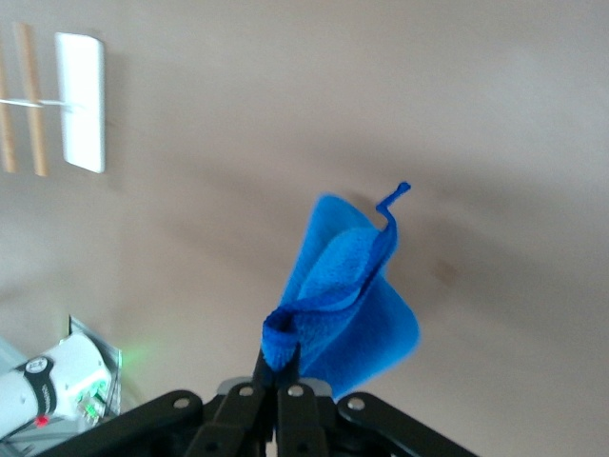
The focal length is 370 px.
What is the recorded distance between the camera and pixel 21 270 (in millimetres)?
980

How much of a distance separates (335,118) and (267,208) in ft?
0.553

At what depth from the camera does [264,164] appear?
549 mm

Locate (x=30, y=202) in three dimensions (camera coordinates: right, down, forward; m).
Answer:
(-0.668, -0.067, 0.882)

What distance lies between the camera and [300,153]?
51.8cm

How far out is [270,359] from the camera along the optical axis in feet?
0.457

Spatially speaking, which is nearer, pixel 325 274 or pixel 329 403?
pixel 329 403

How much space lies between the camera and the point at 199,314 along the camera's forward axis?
685mm

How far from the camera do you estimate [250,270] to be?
1.982 feet

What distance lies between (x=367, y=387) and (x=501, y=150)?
374 mm

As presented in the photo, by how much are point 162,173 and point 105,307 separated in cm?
38.2

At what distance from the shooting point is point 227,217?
0.603 m

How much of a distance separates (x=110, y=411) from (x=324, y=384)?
39.52 inches

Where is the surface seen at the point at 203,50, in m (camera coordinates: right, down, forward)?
(-0.158, -0.272, 0.556)

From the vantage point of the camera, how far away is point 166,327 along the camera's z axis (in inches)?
29.20

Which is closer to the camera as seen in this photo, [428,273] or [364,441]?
[364,441]

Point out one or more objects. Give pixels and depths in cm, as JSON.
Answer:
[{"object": "towel", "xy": [352, 296], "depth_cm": 17.2}]
